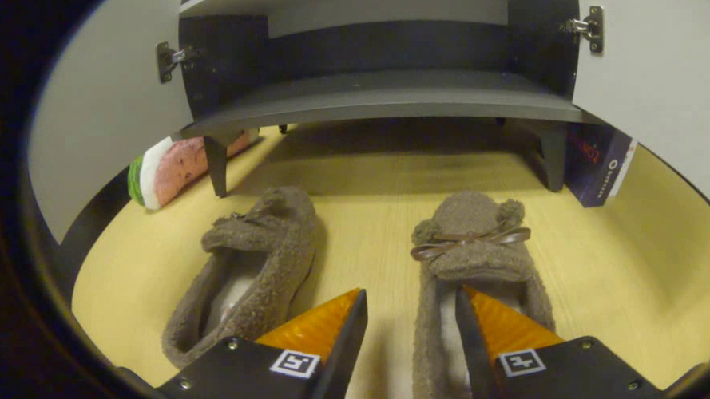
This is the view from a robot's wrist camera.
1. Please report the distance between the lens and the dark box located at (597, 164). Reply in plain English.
The dark box located at (597, 164) has a depth from the camera of 7.3 inches.
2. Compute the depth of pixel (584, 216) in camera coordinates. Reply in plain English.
The estimated depth of pixel (584, 216) from the camera is 8.0 inches.
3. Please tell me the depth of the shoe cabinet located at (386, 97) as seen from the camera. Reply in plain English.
The shoe cabinet located at (386, 97) appears at a camera distance of 9.0 inches.
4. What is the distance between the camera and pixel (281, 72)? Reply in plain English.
Pixel (281, 72) sits 17.8 inches from the camera.
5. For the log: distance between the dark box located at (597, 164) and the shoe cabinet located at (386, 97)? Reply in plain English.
Measured in 3D, the distance from the dark box located at (597, 164) to the shoe cabinet located at (386, 97) is 9.9 inches.
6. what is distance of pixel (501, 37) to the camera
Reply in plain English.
Seen from the camera, pixel (501, 37) lies at a depth of 12.8 inches.
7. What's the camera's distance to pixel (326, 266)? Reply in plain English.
In camera coordinates, pixel (326, 266) has a depth of 8.6 inches.
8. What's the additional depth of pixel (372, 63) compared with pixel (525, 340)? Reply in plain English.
The depth gap between pixel (525, 340) and the farther pixel (372, 63) is 13.9 inches.
